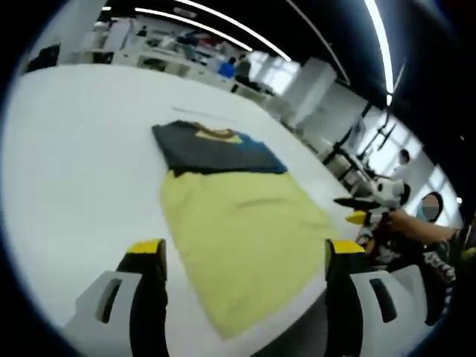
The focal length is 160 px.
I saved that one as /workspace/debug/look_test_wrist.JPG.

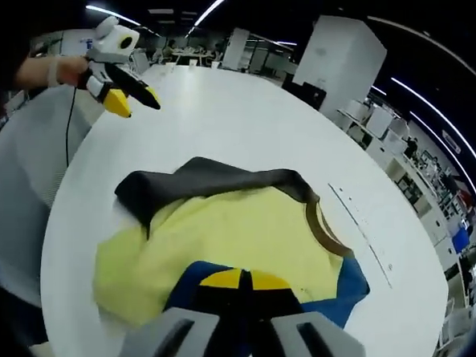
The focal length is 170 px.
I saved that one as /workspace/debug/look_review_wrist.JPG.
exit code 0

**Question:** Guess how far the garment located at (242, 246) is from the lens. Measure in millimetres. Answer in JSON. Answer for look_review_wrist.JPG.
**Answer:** {"result_mm": 187}

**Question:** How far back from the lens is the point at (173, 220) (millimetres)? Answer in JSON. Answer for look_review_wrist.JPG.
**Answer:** {"result_mm": 172}

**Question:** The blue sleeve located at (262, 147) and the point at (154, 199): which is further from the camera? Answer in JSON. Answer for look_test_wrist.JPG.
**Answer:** {"result": "blue sleeve located at (262, 147)"}

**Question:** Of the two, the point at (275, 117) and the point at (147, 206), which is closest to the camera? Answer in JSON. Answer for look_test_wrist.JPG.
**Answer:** {"result": "point at (147, 206)"}

